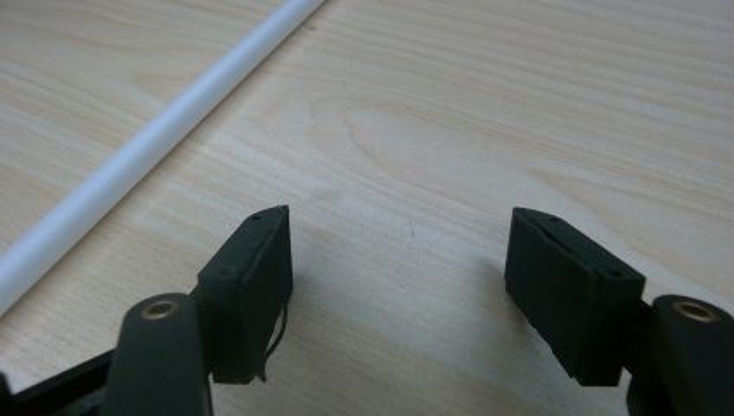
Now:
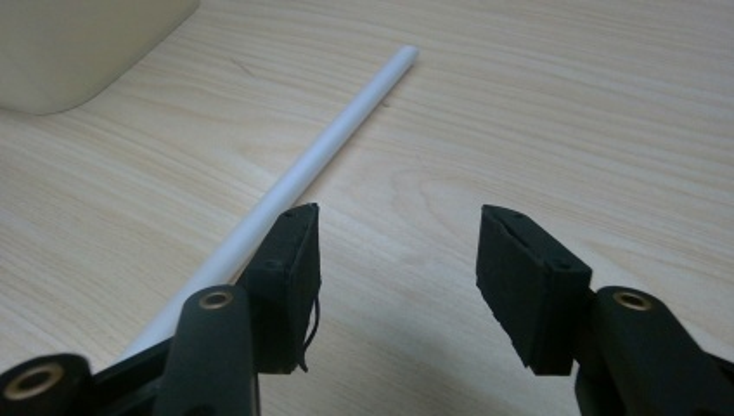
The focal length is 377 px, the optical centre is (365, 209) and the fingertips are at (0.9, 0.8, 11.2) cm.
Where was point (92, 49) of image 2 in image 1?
out of view
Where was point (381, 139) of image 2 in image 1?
[302, 64]
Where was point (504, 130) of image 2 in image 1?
[447, 53]
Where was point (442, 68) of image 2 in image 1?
out of view
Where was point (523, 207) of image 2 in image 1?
[462, 134]
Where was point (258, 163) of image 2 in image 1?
[155, 94]
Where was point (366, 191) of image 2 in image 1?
[278, 121]
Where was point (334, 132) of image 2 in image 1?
[237, 56]
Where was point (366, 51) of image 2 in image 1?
out of view
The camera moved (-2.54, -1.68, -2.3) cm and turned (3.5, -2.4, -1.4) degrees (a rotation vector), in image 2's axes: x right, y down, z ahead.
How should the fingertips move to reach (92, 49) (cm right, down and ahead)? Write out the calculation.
In image 1: out of view, so can't triangulate
Depth ≈ 19.7 cm
Right of the camera = (x − centre x) × depth / focal length = (92 − 365) × 19.7 / 377 = -14.3 cm
Down from the camera = (y − centre y) × depth / focal length = (49 − 209) × 19.7 / 377 = -8.4 cm
Offset = (right, down, depth) − fingertips = (-14.3, -8.4, 19.7) − (0.9, 0.8, 11.2) = (-15.2, -9.2, 8.5) cm
Is that point where the fingertips would close? no
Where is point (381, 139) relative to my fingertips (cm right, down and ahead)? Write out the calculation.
In image 1: (302, 64)
Lens distortion: small
Corrected for the turn = (302, 64) rotated by (-3.5, 2.4, 1.4) degrees = (322, 89)
Parallax in x = 322 − 381 = -59 px
Pixels from centre = 322 − 365 = -43 px
Depth = (focal length × move right − pixels from centre × move ahead) / parallax = (377 × (-2.54) − (-43) × (-2.3)) / (-59) = (-957.58 − 98.9) / (-59) = -1056.48 / (-59) = 17.9 cm
Right of the camera = (x − centre x) × depth / focal length = (381 − 365) × 17.9 / 377 = 0.8 cm
Down from the camera = (y − centre y) × depth / focal length = (139 − 209) × 17.9 / 377 = -3.3 cm
Offset = (right, down, depth) − fingertips = (0.8, -3.3, 17.9) − (0.9, 0.8, 11.2) = (-0.1, -4.1, 6.7) cm
Is that point where the fingertips would close? no
